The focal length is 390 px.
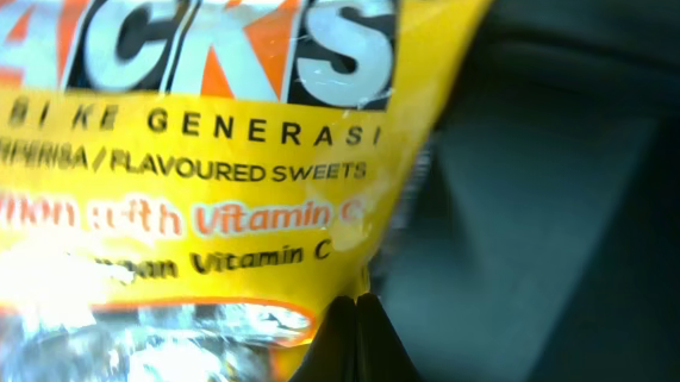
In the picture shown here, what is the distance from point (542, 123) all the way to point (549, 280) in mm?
66

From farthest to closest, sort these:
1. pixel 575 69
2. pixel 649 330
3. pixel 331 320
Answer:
1. pixel 649 330
2. pixel 575 69
3. pixel 331 320

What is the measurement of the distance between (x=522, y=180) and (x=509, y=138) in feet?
0.06

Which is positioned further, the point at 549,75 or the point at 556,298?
the point at 556,298

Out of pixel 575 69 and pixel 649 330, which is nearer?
pixel 575 69

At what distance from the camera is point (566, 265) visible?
0.510ft

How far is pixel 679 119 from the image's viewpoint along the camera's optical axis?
0.440ft

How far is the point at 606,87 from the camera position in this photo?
13.5cm

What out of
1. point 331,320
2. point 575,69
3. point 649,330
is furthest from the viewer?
point 649,330

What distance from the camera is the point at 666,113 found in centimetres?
13.4

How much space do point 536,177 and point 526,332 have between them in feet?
0.23

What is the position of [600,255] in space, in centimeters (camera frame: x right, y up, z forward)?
(10.5, -2.6, 15.2)

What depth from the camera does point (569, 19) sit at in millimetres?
131

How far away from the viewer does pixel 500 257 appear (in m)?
0.16

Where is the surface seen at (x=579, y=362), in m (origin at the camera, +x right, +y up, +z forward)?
(0.105, -0.075, 0.167)

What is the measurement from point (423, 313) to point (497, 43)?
4.56 inches

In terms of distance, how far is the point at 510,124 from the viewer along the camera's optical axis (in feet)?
0.47

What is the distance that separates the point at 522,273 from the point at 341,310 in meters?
0.11

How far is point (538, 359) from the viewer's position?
170mm

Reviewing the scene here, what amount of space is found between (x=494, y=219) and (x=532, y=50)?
2.58 inches

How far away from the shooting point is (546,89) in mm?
139

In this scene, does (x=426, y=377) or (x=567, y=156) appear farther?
(x=426, y=377)

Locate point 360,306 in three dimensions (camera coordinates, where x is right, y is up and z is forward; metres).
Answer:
(0.004, -0.025, 0.084)
